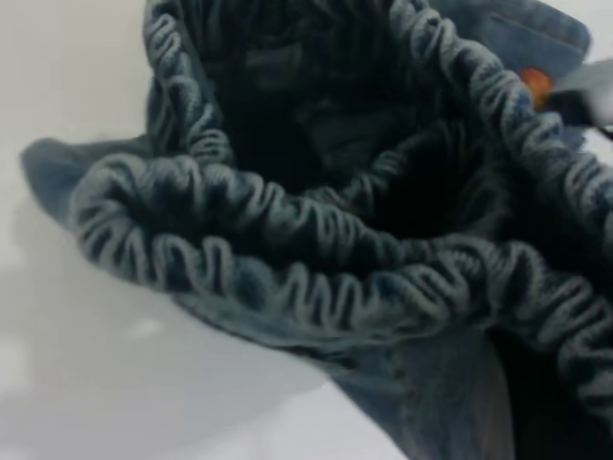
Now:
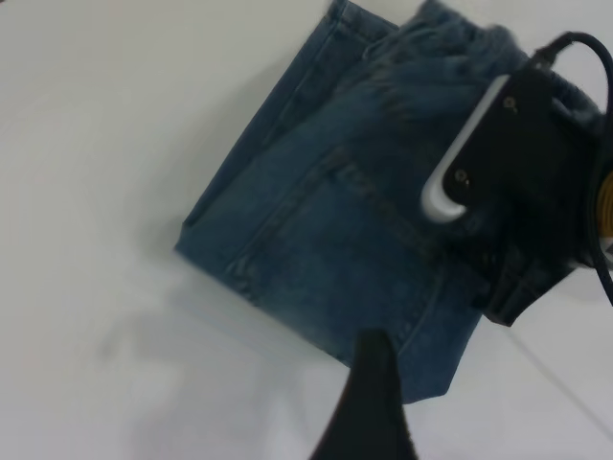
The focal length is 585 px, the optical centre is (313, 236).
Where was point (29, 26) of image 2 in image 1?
out of view
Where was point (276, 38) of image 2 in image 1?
out of view
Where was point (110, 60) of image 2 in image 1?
out of view
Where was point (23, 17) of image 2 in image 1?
out of view
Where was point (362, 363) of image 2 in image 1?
on the gripper
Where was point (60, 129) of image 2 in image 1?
out of view
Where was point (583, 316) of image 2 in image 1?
out of view
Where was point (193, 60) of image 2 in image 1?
out of view
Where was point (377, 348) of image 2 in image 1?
on the gripper
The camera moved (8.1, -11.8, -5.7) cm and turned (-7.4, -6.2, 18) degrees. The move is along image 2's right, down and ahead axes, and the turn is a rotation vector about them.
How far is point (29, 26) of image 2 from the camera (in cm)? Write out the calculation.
Same point in image 1: out of view, so can't triangulate
Estimated depth ~ 40.9 cm
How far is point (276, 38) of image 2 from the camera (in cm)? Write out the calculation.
Same point in image 1: out of view, so can't triangulate
Estimated depth ~ 43.9 cm
